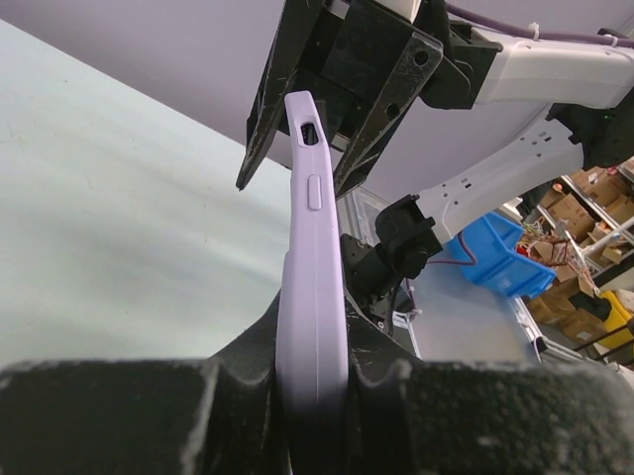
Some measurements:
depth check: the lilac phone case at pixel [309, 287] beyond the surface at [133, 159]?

No.

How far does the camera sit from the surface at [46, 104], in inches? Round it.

18 inches.

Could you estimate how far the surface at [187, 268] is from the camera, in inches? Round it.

17 inches.

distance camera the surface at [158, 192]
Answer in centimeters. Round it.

48 centimeters.

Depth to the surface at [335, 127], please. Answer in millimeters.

269 millimeters.

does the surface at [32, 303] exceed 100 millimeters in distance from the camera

Yes.

